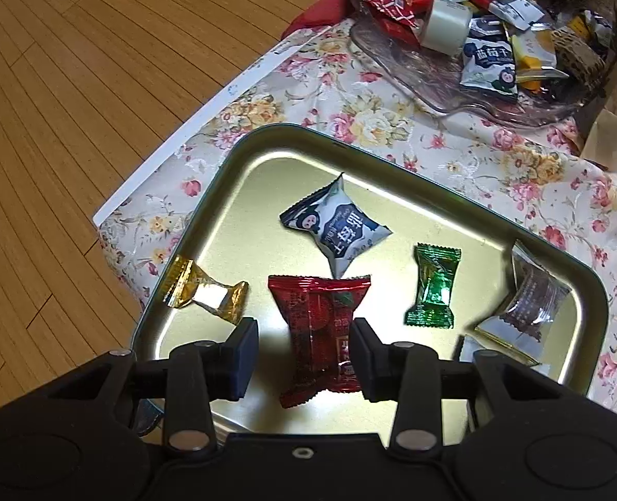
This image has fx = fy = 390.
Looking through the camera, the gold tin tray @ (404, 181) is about 0.261 m away.
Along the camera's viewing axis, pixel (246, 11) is 0.674 m out.
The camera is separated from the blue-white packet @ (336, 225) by 0.245 m.
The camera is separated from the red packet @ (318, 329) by 0.223 m.
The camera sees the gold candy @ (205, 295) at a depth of 0.245 m.
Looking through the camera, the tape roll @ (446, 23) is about 0.250 m away.
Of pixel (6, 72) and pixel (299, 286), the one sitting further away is pixel (6, 72).
